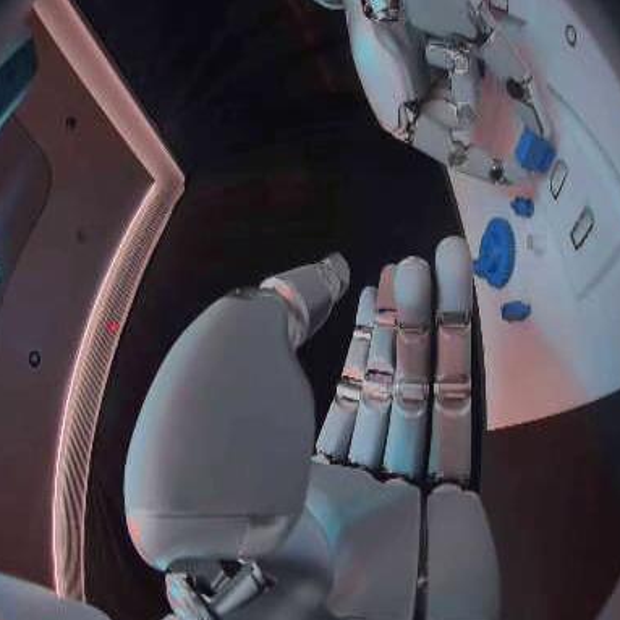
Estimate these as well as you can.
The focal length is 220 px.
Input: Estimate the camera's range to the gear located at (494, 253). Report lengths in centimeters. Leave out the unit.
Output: 17.5
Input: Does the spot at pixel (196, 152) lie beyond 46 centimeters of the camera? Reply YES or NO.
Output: YES
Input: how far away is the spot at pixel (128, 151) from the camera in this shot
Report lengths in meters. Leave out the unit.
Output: 0.897
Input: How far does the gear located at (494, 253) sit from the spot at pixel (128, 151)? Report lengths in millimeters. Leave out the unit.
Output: 1577
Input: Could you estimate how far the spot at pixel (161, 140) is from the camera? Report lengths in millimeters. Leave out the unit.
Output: 1016
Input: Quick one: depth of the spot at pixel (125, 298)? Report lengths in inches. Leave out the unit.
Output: 39.2
